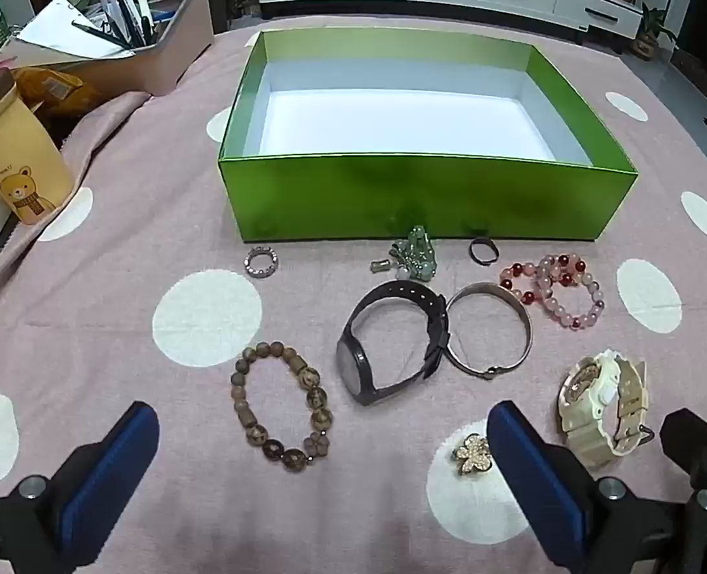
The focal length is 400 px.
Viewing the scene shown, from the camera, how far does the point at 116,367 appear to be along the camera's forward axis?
213 millimetres

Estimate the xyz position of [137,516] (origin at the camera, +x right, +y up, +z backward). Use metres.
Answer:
(-0.114, -0.125, -0.166)

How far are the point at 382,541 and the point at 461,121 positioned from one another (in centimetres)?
34.9

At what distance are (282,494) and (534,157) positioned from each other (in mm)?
335

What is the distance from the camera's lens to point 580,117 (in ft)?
0.901

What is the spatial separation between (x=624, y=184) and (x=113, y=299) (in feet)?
1.191

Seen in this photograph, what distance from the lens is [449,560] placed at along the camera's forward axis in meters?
0.164

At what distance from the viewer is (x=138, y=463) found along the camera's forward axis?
0.283 ft

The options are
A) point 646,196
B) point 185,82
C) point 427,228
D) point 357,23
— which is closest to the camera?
point 427,228

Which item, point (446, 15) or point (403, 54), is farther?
point (446, 15)

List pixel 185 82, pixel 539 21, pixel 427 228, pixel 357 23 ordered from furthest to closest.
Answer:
pixel 539 21 → pixel 357 23 → pixel 185 82 → pixel 427 228

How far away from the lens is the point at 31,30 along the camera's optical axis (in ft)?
0.967

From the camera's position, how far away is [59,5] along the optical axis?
30.4 cm

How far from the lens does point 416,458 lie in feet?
0.638

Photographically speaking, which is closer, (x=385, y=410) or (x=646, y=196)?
(x=385, y=410)

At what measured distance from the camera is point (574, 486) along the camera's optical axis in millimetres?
69

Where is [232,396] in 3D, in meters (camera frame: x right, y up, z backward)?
(-0.066, -0.060, -0.207)

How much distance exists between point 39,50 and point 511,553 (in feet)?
1.738

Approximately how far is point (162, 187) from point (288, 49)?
179 millimetres

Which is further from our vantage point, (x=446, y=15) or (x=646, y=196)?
(x=446, y=15)

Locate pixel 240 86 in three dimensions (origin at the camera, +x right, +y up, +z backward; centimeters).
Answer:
(-7.8, 14.4, -25.1)

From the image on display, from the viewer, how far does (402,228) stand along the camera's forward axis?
0.262 meters

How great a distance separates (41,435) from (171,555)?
116 mm
